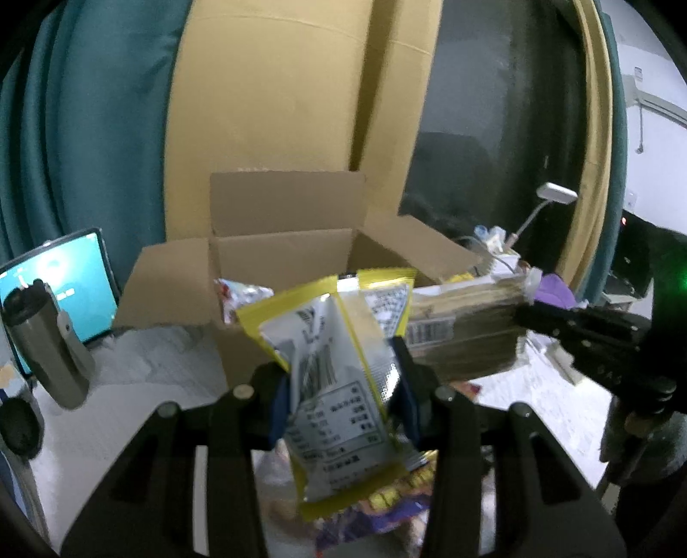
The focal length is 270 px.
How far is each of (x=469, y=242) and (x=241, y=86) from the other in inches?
23.54

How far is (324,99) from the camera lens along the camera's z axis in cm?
34.4

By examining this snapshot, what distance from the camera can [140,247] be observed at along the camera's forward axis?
1.230ft

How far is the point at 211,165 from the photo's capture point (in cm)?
32.8

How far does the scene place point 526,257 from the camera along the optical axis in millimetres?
997

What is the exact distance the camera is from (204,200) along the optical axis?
1.158 feet

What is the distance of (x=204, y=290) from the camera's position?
0.25 meters

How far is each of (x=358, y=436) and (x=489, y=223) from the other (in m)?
0.98

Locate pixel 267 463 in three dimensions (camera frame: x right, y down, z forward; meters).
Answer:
(-0.077, 0.190, 0.214)

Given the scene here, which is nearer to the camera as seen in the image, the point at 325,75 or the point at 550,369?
the point at 325,75

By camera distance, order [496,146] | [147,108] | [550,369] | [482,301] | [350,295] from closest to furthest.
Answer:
[350,295] < [482,301] < [147,108] < [550,369] < [496,146]

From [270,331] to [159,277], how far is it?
0.844ft

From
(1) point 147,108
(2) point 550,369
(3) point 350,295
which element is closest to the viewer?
(3) point 350,295

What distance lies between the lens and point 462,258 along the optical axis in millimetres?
379

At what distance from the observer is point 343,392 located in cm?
8.6

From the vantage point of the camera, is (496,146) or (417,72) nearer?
(417,72)

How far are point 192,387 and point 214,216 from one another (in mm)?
255

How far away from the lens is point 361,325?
10.2 centimetres

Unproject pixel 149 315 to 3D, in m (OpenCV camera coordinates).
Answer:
(-0.187, 0.035, 0.203)

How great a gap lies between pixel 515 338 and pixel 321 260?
1.242 ft

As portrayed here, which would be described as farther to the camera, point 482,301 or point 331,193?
point 331,193

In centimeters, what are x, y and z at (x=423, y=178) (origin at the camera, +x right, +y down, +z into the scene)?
(22.6, -28.1, 67.9)

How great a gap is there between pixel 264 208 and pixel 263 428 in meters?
0.38
